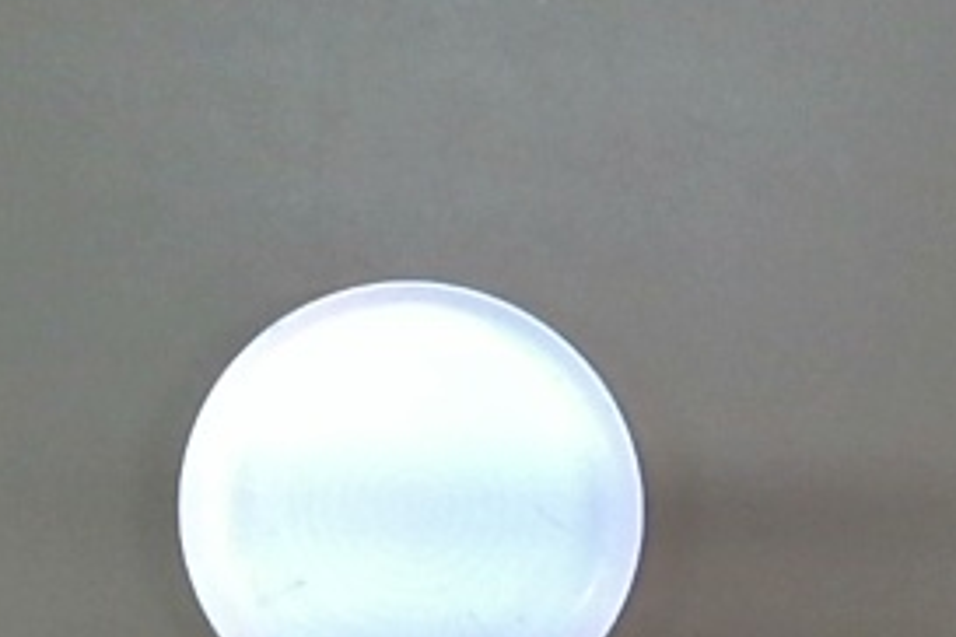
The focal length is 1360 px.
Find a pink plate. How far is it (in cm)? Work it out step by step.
Pixel: (411, 512)
Edges: (180, 509), (646, 509)
Apparent size = 646 - 180 = 466 px
Real size ≈ 18.7 cm
Depth = focal length × real size / apparent size = 1360 × 18.7 / 466 = 54.6 cm
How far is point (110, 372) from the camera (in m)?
0.551
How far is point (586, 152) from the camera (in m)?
0.540
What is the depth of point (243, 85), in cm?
53.7
